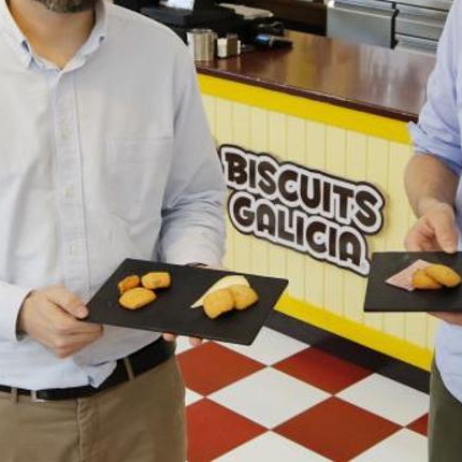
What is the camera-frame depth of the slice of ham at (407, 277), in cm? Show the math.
Opposite edges: (393, 286), (430, 263)
Real span parallel to the image plane ≈ 7.1 cm
Apparent span = √((430 − 393)² + (286 − 263)²) = 44 px
Focal length ≈ 1110 px
Depth = focal length × real span ÷ apparent span = 1110 × 7.1 ÷ 44 = 179.1 cm
